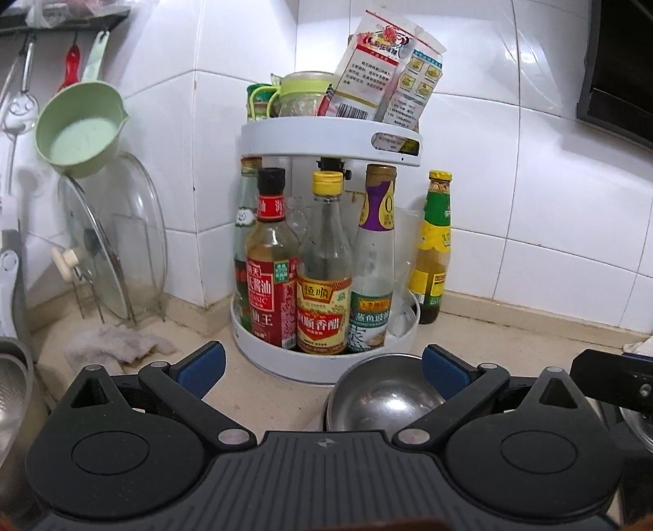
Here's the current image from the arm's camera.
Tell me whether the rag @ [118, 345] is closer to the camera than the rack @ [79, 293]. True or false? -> True.
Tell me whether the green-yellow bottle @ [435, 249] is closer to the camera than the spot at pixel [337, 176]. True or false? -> False.
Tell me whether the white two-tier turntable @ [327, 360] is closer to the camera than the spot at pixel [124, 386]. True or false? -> False.
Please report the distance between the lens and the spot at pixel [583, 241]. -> The spot at pixel [583, 241] sits about 42.1 centimetres away.
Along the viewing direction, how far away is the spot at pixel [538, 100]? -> About 37.6 centimetres from the camera.
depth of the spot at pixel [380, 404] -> The camera is 22.7 centimetres from the spot at pixel [380, 404].
